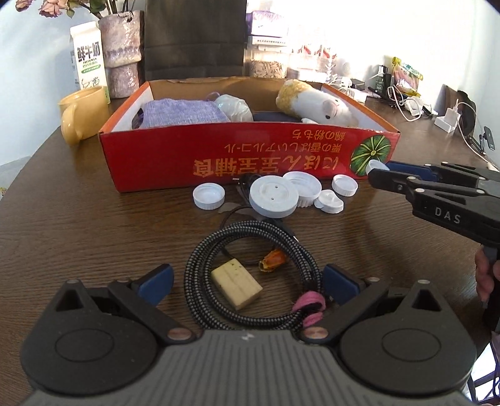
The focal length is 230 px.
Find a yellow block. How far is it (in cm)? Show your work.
Pixel: (237, 283)
Edge pixels: (221, 264), (251, 302)
Size in the image = √((251 − 221)² + (302 − 264)²) = 48 px
Physical size ≈ 3.2 cm
Depth = focal length × physical size ÷ size in the image = 230 × 3.2 ÷ 48 = 15.3 cm
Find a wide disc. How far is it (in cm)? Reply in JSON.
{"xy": [272, 195], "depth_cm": 18.6}
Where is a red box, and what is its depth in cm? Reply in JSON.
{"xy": [218, 156], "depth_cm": 21.0}
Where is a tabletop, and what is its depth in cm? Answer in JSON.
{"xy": [77, 219], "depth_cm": 19.1}
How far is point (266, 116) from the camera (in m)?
0.320
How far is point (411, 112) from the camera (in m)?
0.617
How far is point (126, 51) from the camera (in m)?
0.415
